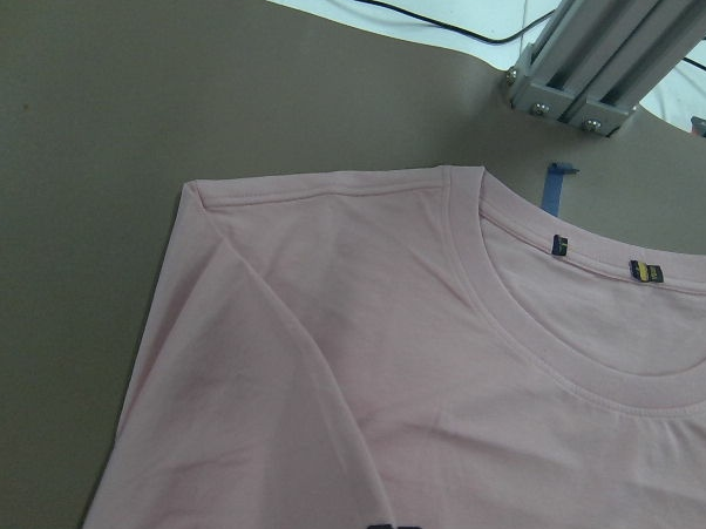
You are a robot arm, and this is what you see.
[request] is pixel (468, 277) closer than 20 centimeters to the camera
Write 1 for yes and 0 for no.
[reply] 0
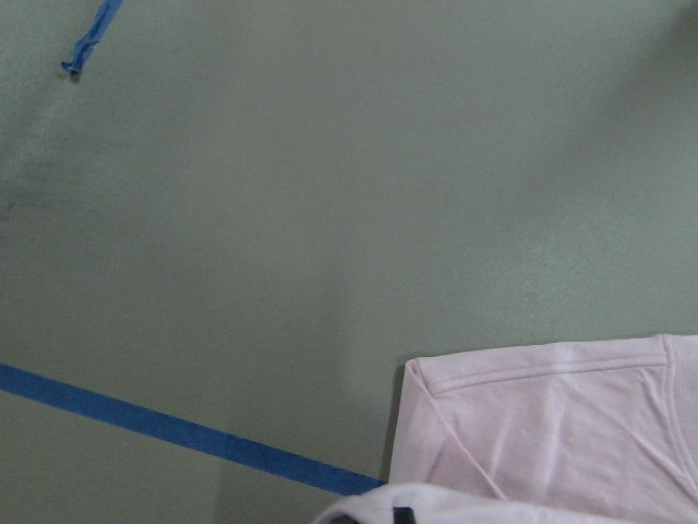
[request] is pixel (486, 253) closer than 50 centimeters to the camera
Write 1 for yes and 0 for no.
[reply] 1
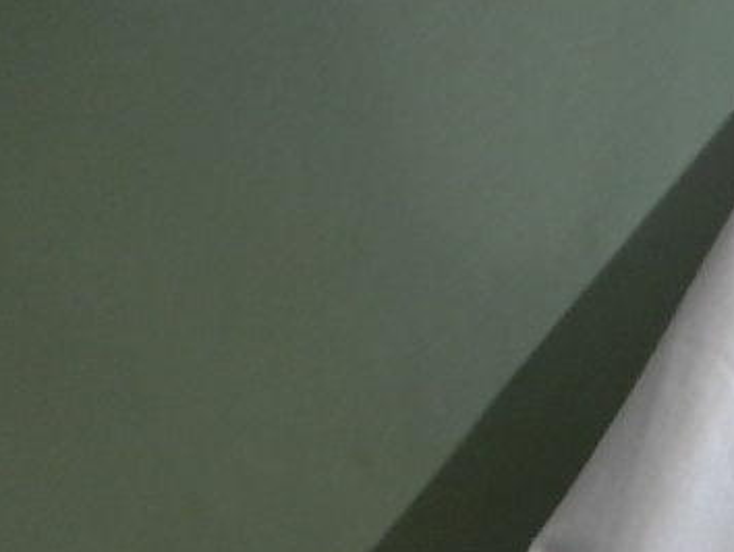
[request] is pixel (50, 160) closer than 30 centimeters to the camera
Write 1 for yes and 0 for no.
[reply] 1
